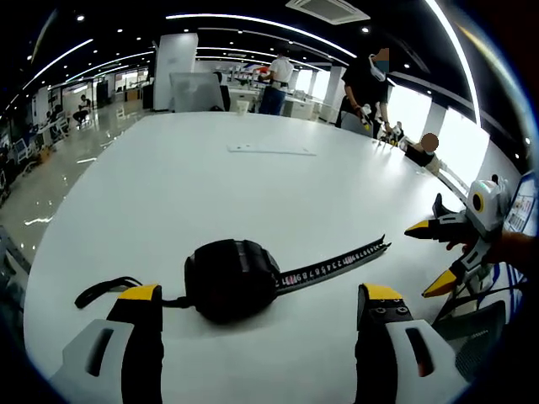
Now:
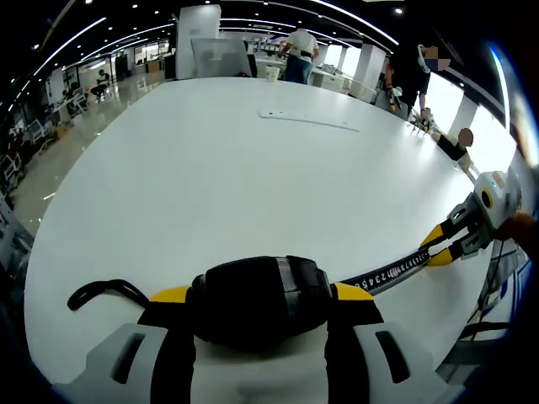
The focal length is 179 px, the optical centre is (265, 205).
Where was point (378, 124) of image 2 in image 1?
[340, 146]
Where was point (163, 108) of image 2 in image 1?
[147, 143]
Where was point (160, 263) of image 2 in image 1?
[157, 265]
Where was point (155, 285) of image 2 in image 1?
[153, 282]
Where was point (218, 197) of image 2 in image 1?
[198, 217]
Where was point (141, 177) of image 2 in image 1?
[136, 203]
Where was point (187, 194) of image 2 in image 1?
[174, 216]
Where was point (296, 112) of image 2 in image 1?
[262, 144]
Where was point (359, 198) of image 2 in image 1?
[313, 211]
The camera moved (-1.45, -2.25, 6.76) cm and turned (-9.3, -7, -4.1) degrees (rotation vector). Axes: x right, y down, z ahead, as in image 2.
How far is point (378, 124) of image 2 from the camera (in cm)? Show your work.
In image 1: (340, 146)
Lens distortion: too large to triangulate
Depth ≈ 60.9 cm
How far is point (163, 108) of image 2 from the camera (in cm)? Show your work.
In image 1: (147, 143)
Lens distortion: too large to triangulate
Depth ≈ 41.5 cm
